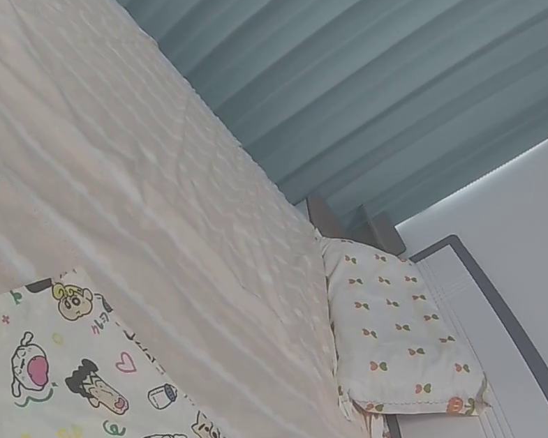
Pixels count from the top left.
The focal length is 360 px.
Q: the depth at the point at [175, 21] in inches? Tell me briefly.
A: Its depth is about 50.7 inches.
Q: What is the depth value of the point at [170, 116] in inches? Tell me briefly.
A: Roughly 32.5 inches from the viewpoint.
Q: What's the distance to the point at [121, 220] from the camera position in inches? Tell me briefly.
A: The camera is 18.1 inches from the point at [121, 220].
